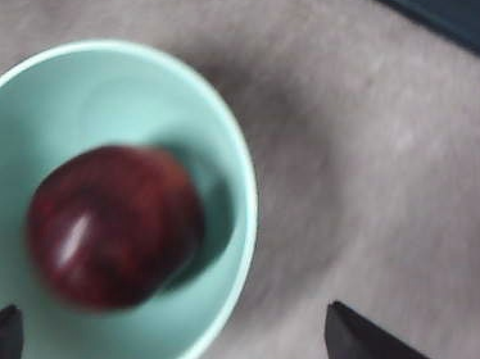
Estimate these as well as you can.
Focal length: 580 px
Operator: from the fingertips, is the teal bowl seen at x=78, y=96 under 5 cm away
Write 1 for yes and 0 for no.
Robot: 0
